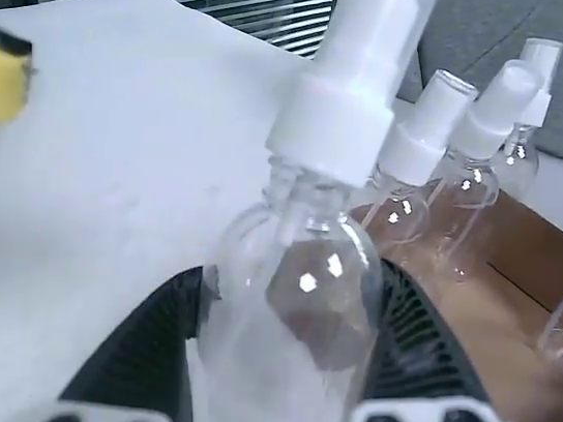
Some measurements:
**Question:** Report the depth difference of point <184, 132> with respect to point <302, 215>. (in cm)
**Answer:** Approximately 35.3 cm.

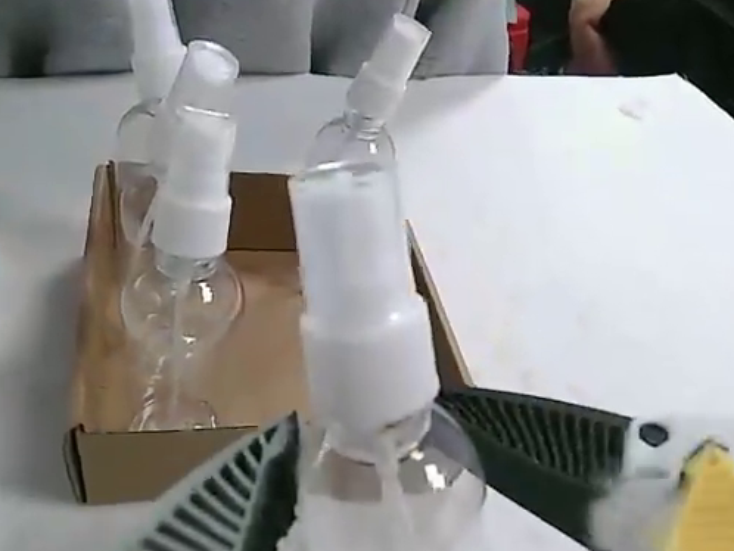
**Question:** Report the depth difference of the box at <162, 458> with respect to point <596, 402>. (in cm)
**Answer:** Approximately -10.9 cm.

